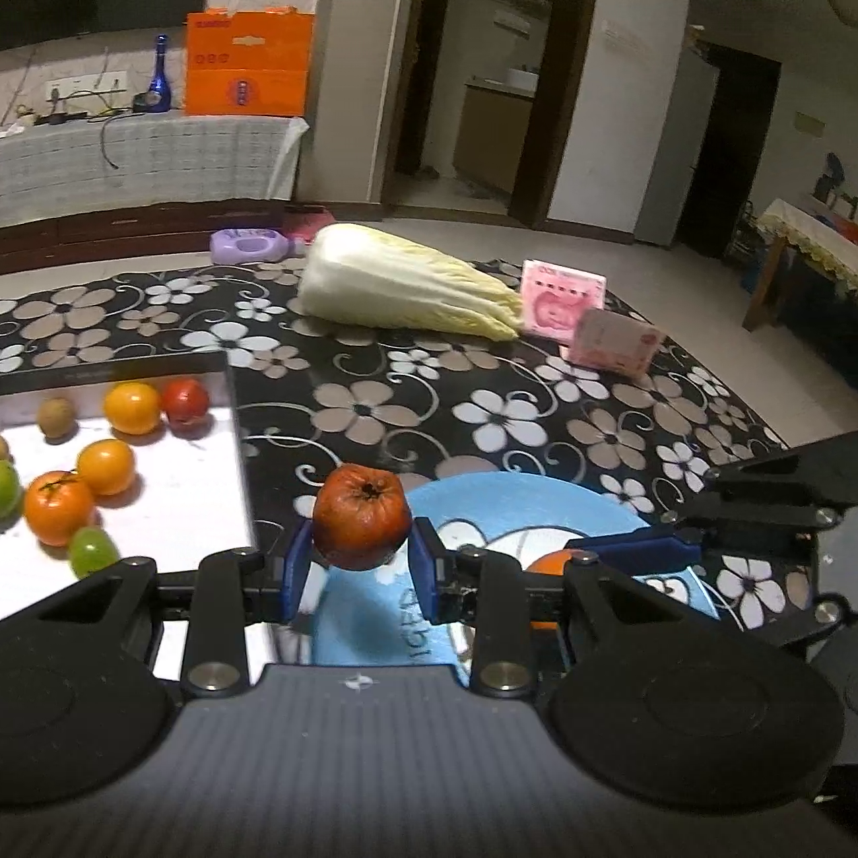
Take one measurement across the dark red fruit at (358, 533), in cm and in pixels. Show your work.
Actual size ≈ 3.4 cm
Edges: (351, 570), (371, 467)
Size in the image = √((371 − 351)² + (570 − 467)²) = 105 px
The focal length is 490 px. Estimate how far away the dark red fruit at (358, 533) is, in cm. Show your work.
Distance from the camera = focal length × actual size / size in the image = 490 × 3.4 / 105 = 15.9 cm
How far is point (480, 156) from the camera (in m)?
3.022
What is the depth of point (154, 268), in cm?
151.7
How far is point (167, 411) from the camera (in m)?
0.285
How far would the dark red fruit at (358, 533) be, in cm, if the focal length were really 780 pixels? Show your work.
Distance from the camera = focal length × actual size / size in the image = 780 × 3.4 / 105 = 25.3 cm
